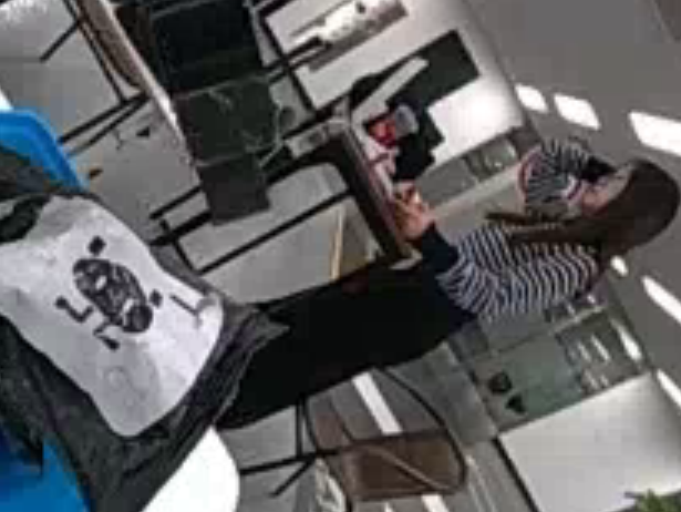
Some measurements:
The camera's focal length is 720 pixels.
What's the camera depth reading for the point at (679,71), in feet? Around 14.9 ft.
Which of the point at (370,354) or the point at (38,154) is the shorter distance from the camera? The point at (38,154).
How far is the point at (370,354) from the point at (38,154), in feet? Around 4.8 ft.
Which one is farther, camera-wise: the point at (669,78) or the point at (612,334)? The point at (612,334).
